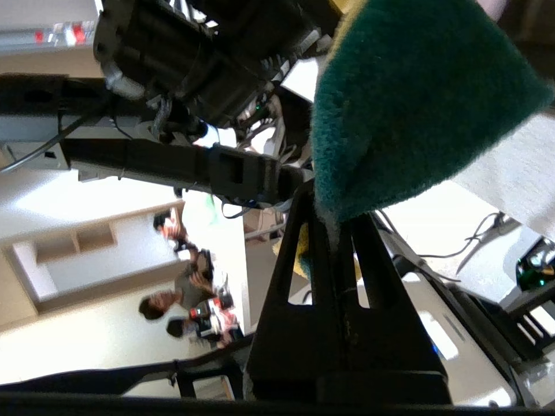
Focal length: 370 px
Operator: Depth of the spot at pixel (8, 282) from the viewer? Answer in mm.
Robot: 3081
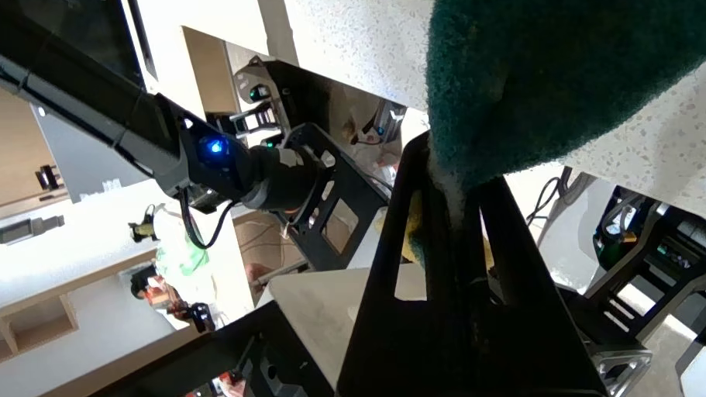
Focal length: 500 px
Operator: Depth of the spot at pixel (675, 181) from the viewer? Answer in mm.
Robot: 263
